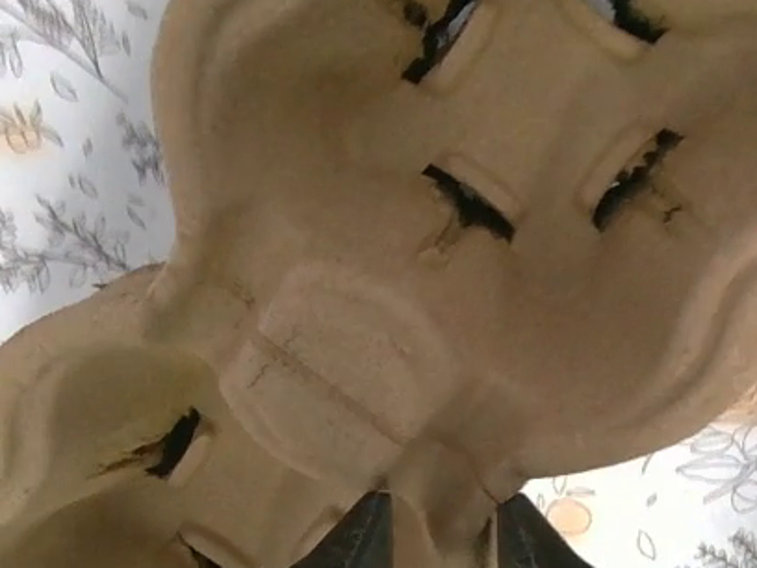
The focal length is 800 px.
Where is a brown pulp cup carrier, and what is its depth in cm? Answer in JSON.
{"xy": [551, 162], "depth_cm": 15.1}
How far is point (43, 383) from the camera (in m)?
0.144
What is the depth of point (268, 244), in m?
0.139
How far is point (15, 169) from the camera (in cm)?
20.1
